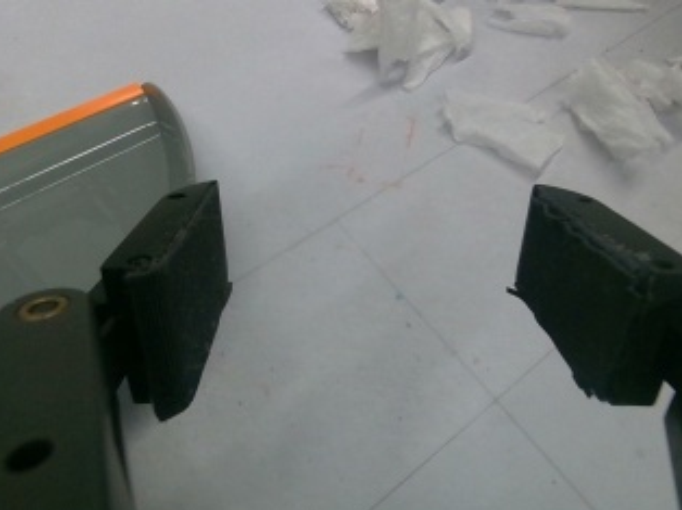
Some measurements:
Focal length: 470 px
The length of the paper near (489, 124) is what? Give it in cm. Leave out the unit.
5.5
